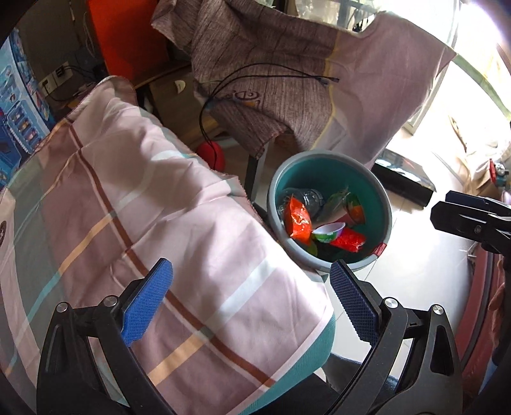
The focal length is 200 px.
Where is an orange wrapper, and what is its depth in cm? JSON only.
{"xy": [299, 220], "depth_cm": 30.3}
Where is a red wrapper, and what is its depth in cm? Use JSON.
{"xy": [348, 239], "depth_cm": 31.1}
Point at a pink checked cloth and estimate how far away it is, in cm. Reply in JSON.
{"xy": [144, 207], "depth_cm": 22.7}
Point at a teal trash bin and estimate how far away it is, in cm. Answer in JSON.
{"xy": [275, 192], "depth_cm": 32.6}
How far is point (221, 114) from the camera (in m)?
0.430
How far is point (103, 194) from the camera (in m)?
0.240
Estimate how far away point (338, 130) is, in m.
0.440
